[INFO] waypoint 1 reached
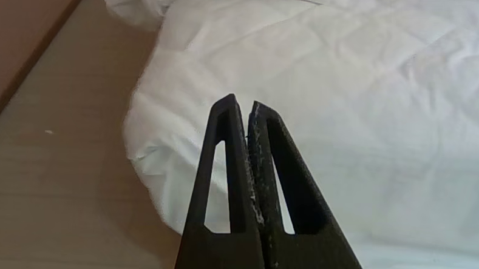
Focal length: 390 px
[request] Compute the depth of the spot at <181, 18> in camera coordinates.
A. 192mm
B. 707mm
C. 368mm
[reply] B
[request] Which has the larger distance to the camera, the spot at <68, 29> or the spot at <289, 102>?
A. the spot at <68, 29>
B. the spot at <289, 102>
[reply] A
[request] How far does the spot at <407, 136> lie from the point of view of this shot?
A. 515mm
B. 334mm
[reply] A
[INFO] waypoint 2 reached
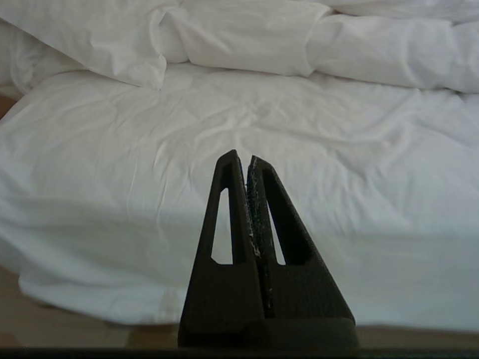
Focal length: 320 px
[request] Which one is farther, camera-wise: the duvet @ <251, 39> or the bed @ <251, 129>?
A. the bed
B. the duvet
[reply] B
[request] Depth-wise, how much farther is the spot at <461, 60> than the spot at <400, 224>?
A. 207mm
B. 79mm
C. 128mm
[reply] A
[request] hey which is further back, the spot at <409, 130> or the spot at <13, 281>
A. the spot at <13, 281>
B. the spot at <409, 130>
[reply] A
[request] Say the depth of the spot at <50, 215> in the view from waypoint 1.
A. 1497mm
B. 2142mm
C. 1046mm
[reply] C
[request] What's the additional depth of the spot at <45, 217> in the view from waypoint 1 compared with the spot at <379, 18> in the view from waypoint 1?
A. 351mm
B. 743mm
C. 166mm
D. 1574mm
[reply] A
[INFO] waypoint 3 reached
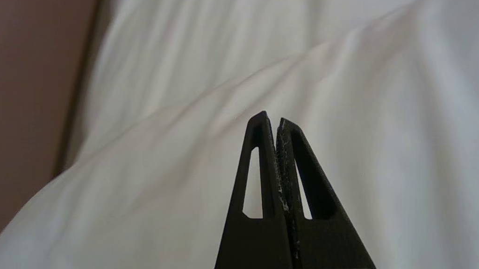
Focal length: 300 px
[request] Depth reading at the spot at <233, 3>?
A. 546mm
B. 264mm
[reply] A
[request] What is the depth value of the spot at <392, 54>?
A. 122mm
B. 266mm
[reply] B
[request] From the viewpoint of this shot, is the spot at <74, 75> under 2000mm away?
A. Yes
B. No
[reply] A
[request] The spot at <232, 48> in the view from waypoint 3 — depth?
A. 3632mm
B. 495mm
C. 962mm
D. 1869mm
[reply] B
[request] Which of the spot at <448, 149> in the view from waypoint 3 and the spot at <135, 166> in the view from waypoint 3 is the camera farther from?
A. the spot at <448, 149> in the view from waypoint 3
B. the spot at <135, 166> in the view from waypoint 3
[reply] B
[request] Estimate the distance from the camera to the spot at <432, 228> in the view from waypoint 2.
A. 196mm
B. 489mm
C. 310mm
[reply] B
